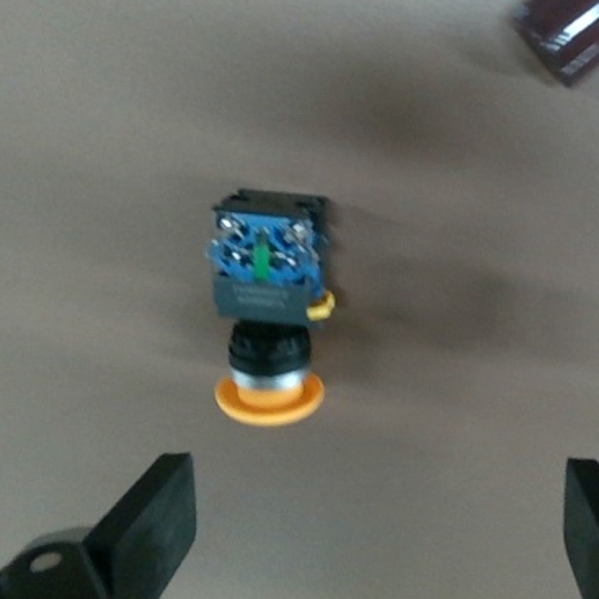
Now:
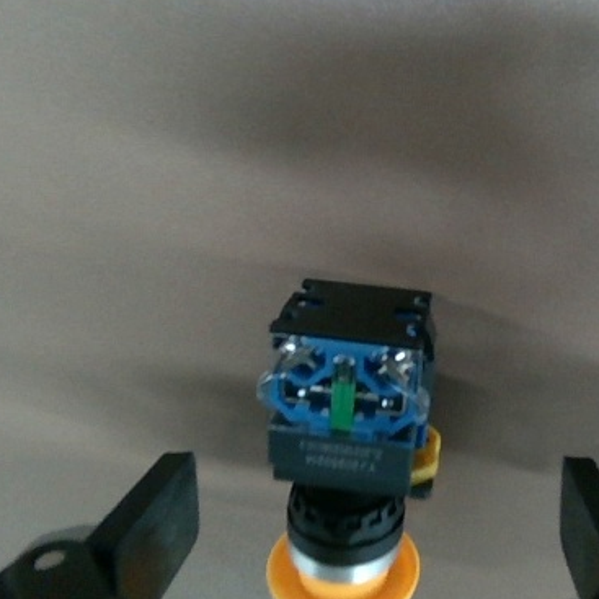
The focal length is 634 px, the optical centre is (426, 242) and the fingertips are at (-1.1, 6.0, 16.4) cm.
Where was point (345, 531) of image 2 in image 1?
[266, 351]
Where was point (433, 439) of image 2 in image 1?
[328, 296]
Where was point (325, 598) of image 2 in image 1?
[255, 404]
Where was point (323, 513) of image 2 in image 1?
[251, 340]
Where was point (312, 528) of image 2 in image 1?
[244, 351]
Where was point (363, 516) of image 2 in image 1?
[278, 342]
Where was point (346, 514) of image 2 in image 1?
[267, 341]
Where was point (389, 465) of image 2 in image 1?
[293, 302]
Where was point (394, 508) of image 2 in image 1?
[301, 340]
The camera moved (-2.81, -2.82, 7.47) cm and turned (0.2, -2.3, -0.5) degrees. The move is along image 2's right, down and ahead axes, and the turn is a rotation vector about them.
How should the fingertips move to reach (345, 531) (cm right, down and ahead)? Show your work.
In image 1: (266, 351)
Lens distortion: small
Corrected for the turn = (266, 351) rotated by (-0.2, 2.3, 0.5) degrees = (292, 351)
Parallax in y = 351 - 531 = -180 px
Pixels from centre = 351 - 242 = 109 px
Depth = (focal length * move down - pixels from centre * move ahead) / parallax = (634 * (-2.82) - 109 * 7.47) / (-180) = (-1787.88 - 814.23) / (-180) = -2602.11 / (-180) = 14.5 cm
Right of the camera = (x - centre x) * depth / focal length = (345 - 426) * 14.5 / 634 = -1.9 cm
Down from the camera = (y - centre y) * depth / focal length = (531 - 242) * 14.5 / 634 = 6.6 cm
From the fingertips = (right, down, depth) - fingertips = (-1.9, 6.6, 14.5) - (-1.1, 6.0, 16.4) = (-0.8, 0.6, -1.9) cm
Between the fingers? yes
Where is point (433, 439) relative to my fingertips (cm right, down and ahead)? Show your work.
In image 1: (328, 296)
Lens distortion: small
Corrected for the turn = (328, 296) rotated by (-0.2, 2.3, 0.5) degrees = (353, 297)
Parallax in y = 297 - 439 = -142 px
Pixels from centre = 297 - 242 = 55 px
Depth = (focal length * move down - pixels from centre * move ahead) / parallax = (634 * (-2.82) - 55 * 7.47) / (-142) = (-1787.88 - 410.85) / (-142) = -2198.73 / (-142) = 15.5 cm
Right of the camera = (x - centre x) * depth / focal length = (433 - 426) * 15.5 / 634 = 0.2 cm
Down from the camera = (y - centre y) * depth / focal length = (439 - 242) * 15.5 / 634 = 4.8 cm
From the fingertips = (right, down, depth) - fingertips = (0.2, 4.8, 15.5) - (-1.1, 6.0, 16.4) = (1.3, -1.2, -0.9) cm
Between the fingers? maybe
